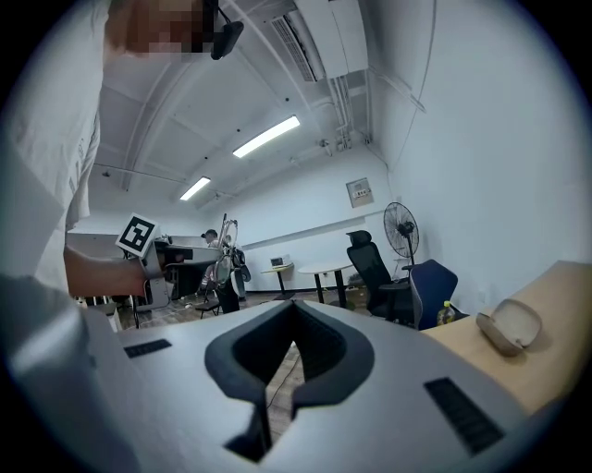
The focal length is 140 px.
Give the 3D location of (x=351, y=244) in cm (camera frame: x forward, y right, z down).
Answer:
(273.7, 110.4, 23.6)

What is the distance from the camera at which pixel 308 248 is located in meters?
3.118

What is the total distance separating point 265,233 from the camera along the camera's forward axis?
11.686 ft

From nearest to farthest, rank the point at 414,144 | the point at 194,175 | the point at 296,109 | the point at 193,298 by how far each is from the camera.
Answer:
the point at 414,144 → the point at 296,109 → the point at 194,175 → the point at 193,298

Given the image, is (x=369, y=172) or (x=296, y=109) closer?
(x=296, y=109)

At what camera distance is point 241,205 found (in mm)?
3924

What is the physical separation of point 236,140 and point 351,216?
2794mm

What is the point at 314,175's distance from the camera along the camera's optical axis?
119.15 inches

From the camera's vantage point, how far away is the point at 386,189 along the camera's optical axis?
240.2 centimetres

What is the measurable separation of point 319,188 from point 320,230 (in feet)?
3.020

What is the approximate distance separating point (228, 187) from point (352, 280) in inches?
160.09

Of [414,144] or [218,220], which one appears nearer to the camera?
[414,144]

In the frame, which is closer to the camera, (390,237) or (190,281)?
(190,281)

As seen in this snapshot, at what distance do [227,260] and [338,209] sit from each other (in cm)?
280.1

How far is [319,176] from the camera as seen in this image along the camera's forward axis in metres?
2.985

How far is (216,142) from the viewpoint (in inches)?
88.39

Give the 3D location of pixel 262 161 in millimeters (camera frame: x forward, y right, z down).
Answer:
(3052, -822, -1703)

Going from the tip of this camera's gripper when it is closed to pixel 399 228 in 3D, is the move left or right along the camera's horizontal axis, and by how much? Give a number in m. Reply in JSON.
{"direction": "right", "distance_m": 1.395}

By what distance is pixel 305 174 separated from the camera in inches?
122.58

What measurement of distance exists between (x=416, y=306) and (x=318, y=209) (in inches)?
102.87

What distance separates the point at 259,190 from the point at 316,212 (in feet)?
5.716

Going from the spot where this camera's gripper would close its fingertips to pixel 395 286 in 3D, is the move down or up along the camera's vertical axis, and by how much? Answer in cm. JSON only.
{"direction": "down", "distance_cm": 31.8}

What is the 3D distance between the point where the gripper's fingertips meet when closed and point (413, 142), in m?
2.052

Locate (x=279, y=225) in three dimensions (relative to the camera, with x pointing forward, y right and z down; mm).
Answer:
(3383, -418, -170)

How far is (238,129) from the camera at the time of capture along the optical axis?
213.4 centimetres

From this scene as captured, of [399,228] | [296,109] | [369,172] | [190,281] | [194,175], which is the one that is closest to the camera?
[190,281]

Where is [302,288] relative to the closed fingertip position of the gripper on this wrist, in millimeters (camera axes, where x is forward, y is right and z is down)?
(3066, 128, 1275)
